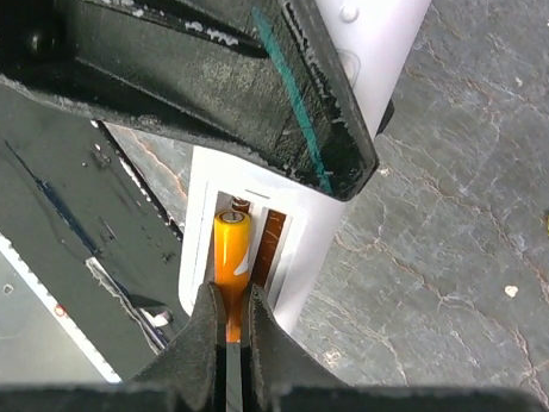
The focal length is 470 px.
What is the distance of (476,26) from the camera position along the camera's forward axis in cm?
22.6

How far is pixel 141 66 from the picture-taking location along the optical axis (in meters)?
0.097

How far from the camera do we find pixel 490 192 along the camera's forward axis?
25.0 cm

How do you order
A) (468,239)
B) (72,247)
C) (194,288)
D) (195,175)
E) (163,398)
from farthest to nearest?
(72,247) → (468,239) → (194,288) → (195,175) → (163,398)

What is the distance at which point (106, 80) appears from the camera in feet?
0.325

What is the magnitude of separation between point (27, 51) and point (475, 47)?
0.667 feet

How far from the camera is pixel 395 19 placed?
90mm

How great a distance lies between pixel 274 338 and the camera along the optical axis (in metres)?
0.097

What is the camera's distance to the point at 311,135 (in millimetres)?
97

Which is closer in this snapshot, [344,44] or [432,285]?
[344,44]

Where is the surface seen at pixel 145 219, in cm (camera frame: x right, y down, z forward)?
(-8.2, 0.9, 29.2)

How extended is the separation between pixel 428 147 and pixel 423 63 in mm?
41

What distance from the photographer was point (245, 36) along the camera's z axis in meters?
0.088

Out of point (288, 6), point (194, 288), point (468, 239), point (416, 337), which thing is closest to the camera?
point (288, 6)

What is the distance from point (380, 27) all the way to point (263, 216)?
5.8cm

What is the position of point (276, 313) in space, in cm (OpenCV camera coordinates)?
(0.1, 3.4, 14.4)

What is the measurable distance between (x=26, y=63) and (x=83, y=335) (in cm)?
28.6

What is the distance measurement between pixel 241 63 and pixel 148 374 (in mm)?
60

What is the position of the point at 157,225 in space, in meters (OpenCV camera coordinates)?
(-0.074, 0.013, 0.292)

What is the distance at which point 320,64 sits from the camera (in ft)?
0.286

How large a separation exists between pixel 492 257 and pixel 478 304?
0.030 metres

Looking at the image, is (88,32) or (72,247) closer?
(88,32)

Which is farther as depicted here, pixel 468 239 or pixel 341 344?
pixel 341 344
